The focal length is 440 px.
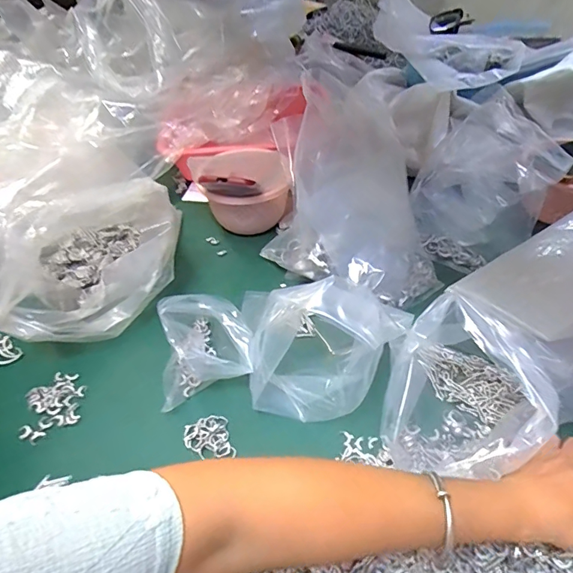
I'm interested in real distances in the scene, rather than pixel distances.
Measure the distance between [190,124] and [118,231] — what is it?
0.216 meters

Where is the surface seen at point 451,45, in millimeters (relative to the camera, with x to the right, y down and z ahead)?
(278, -408, 742)

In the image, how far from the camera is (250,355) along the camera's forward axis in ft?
1.508

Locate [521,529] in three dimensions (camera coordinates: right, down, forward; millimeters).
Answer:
(162, 167, 302)

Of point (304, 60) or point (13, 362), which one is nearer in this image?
point (13, 362)

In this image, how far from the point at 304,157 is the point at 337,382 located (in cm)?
26.1

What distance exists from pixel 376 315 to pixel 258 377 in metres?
0.140

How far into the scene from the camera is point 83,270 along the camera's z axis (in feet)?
2.024

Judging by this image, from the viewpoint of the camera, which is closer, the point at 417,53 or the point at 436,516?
the point at 436,516

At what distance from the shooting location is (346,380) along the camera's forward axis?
1.483 feet

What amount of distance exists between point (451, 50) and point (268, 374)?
647 millimetres

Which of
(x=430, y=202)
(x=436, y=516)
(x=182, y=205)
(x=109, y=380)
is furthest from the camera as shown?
(x=182, y=205)

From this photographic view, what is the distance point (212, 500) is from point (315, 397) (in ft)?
0.762

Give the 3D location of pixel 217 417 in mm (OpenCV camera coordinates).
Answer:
(-73, 138, 463)

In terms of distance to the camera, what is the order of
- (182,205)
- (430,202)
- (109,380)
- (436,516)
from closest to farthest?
(436,516) < (109,380) < (430,202) < (182,205)

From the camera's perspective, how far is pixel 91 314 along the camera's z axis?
533mm

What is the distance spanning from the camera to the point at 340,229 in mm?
556

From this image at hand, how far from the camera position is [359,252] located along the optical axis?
1.847ft

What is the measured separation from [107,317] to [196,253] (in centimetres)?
18.6

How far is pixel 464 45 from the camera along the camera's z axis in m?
0.727

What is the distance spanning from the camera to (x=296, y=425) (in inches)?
18.22

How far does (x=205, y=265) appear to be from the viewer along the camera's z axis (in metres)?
0.662
